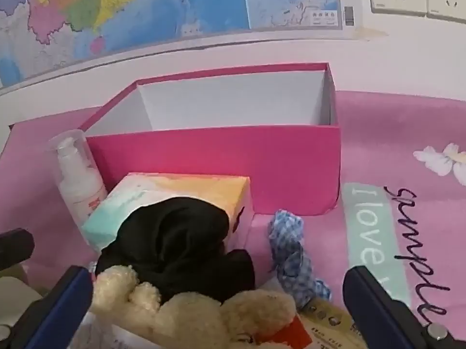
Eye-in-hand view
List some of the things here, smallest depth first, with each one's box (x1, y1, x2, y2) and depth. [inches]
1. black cloth: [96, 197, 255, 302]; 6.6 in
2. blue checkered cloth: [268, 210, 331, 309]; 6.7 in
3. pink box: [82, 63, 340, 216]; 8.9 in
4. pastel cardboard box: [82, 173, 254, 251]; 9.4 in
5. clear spray bottle: [50, 130, 107, 227]; 10.1 in

